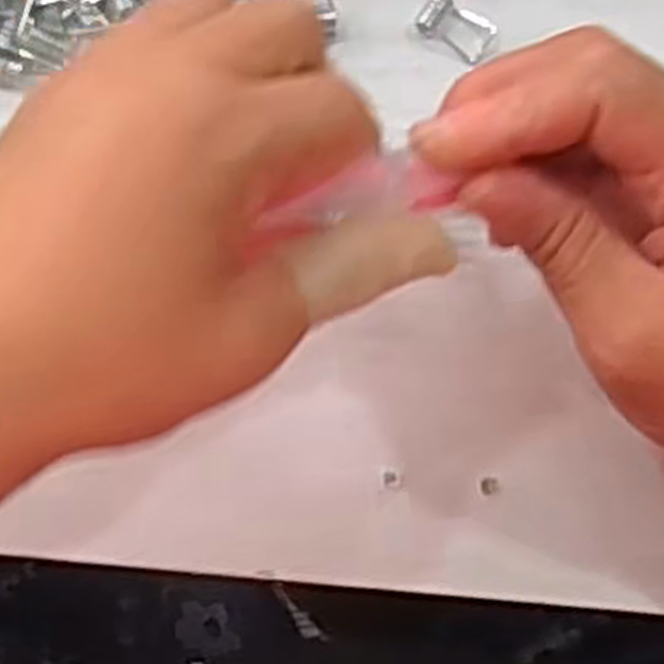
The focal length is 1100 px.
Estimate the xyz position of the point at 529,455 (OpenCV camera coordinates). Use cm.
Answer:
(5.4, 3.4, 31.0)

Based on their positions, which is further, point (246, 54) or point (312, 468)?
point (312, 468)

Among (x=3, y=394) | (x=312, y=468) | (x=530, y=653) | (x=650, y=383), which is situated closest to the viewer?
(x=3, y=394)

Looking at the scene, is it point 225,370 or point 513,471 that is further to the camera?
point 513,471

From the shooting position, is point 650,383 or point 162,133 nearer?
point 162,133

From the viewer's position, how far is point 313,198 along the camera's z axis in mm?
250

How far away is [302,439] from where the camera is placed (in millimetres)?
311

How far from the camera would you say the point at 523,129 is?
0.763 feet

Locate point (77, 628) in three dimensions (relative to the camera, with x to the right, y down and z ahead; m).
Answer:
(-0.100, 0.116, 0.446)

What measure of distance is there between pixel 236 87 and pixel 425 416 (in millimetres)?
123

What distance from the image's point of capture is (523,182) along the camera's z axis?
0.245 metres

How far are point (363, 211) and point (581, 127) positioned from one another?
0.176 feet

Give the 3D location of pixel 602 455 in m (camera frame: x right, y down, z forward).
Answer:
(0.075, 0.034, 0.310)

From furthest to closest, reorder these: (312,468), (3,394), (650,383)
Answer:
(312,468)
(650,383)
(3,394)

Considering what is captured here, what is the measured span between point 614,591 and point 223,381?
0.136m

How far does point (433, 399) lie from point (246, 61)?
0.121m

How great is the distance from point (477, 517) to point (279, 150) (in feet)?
0.422

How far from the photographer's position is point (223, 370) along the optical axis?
0.229 m

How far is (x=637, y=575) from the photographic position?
0.305 m

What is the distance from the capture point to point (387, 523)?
0.995 ft

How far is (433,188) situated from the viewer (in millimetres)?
256

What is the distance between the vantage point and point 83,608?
45.5 centimetres

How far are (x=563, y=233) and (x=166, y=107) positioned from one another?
93mm
